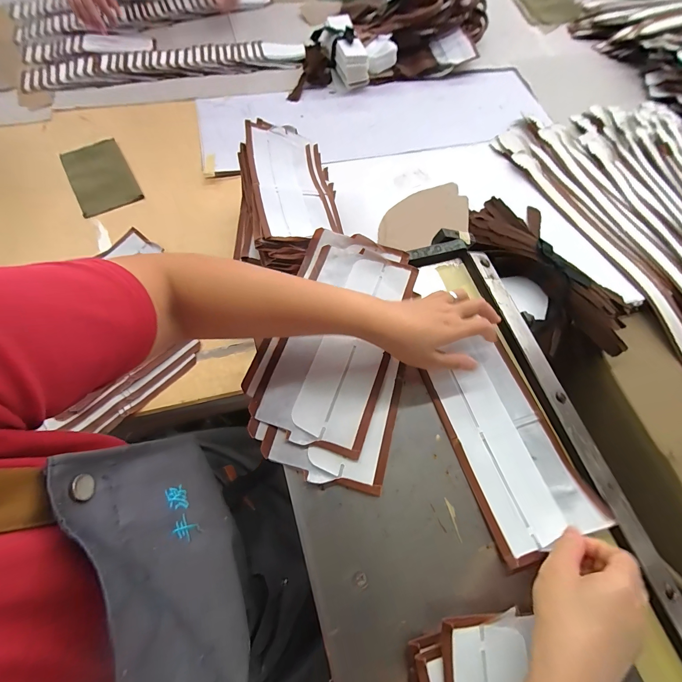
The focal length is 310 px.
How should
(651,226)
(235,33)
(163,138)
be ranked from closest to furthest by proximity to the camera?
1. (651,226)
2. (163,138)
3. (235,33)

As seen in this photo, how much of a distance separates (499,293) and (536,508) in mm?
236

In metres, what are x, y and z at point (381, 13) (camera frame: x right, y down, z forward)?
(0.098, -0.794, 0.754)

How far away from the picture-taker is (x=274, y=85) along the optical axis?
0.80 m

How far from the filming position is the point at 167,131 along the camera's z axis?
0.71 metres

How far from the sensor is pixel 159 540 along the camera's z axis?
19.4cm

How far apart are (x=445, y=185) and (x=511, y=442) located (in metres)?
0.54

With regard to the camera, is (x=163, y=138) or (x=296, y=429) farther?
(x=163, y=138)

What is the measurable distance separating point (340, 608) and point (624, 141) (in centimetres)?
102.0

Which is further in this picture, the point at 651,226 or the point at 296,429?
the point at 651,226

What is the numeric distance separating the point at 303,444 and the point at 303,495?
0.05 meters

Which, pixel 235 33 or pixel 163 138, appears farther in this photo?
pixel 235 33

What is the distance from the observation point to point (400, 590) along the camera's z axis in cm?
27.4

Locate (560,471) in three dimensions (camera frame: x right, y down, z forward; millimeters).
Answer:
(219, 130, 311)

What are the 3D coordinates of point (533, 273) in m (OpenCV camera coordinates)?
(0.324, -0.113, 0.523)

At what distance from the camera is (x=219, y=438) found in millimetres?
471

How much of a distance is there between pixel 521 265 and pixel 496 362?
26.2 cm

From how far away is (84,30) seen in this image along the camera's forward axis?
2.628ft

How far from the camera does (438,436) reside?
12.77 inches

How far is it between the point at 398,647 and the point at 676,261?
2.455 ft

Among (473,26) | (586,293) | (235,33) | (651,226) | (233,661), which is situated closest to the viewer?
(233,661)

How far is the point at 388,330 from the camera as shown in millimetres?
290

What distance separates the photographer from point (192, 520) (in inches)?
8.59
